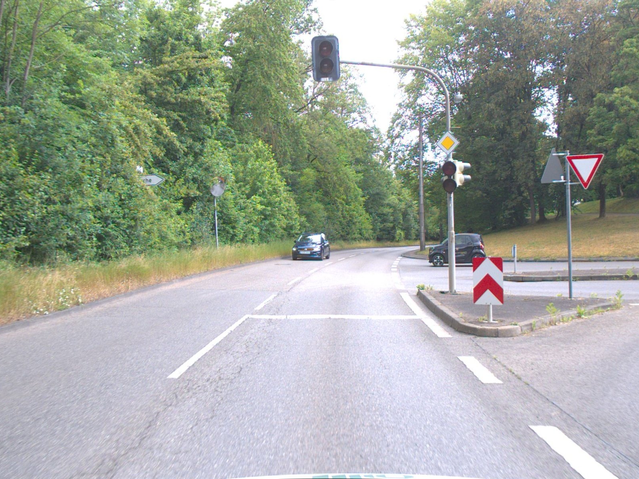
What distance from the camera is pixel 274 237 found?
37.6 metres

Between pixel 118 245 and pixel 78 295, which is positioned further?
pixel 118 245

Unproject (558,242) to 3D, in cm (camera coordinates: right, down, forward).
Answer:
(1396, 15, 3739)

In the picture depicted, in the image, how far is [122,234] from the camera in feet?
58.2

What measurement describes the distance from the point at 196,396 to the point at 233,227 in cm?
2479

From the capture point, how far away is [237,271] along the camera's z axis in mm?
26615

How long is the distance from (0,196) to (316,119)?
46.4 meters

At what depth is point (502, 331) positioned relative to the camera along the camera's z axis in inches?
397

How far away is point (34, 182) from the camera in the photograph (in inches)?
516

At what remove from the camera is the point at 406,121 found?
178 ft

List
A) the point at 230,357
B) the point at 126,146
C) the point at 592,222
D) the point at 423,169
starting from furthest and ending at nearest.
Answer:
the point at 423,169 → the point at 592,222 → the point at 126,146 → the point at 230,357

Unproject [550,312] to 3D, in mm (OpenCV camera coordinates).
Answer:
(4224, 1280, 11755)

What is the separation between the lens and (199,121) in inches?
1050

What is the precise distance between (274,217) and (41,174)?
1009 inches

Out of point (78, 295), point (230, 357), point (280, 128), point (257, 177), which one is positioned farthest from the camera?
point (280, 128)

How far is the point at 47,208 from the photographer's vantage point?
13795 mm

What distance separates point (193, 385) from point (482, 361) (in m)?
3.65

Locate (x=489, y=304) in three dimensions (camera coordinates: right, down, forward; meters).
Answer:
(2.81, 1.03, 10.62)

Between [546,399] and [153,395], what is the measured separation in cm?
381

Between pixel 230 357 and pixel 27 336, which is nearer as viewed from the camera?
pixel 230 357

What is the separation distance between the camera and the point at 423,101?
5437 cm

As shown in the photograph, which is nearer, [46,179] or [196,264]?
[46,179]

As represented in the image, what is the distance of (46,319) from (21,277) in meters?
0.87
